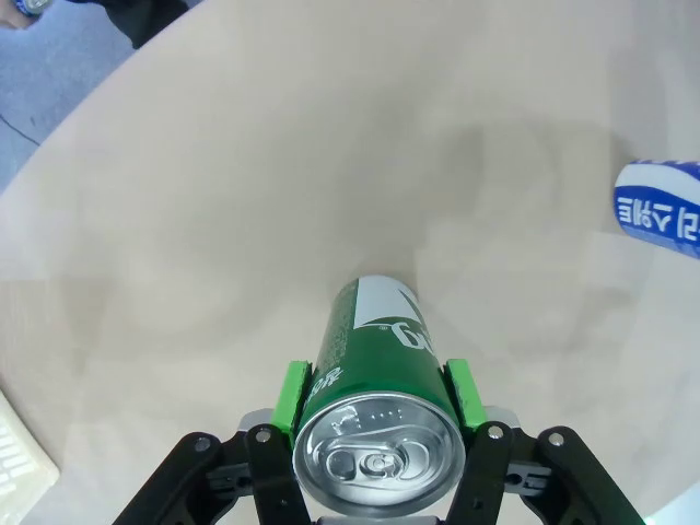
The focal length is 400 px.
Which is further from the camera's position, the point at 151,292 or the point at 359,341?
the point at 151,292

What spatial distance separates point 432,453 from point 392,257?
0.448 ft

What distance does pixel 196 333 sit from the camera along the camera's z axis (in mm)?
245

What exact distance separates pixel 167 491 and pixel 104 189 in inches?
8.55

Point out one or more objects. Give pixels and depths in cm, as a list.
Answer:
- green can (377,362): 11.5 cm
- blue can (662,209): 15.7 cm

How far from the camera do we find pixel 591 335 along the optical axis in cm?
23.1

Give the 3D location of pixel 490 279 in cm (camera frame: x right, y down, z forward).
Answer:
(8.5, 0.6, 22.6)

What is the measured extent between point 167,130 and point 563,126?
238 millimetres

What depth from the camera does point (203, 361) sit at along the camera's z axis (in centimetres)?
25.0

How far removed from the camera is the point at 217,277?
0.235 meters

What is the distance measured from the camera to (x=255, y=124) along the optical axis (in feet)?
0.694

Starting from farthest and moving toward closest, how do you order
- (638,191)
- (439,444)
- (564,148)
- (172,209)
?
(172,209)
(564,148)
(638,191)
(439,444)

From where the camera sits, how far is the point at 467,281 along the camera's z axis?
8.94 inches

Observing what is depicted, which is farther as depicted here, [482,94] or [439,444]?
[482,94]

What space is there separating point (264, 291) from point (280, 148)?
8.5cm

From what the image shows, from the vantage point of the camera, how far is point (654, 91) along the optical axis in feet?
0.617

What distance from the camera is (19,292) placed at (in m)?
0.248

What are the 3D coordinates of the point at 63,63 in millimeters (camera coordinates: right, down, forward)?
(-999, -722, 996)
